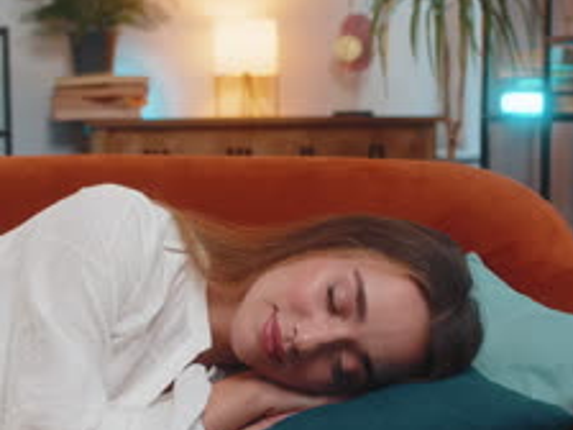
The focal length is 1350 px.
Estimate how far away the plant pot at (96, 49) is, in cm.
470.7
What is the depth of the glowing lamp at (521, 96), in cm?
450.8
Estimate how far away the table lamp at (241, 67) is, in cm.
496.9
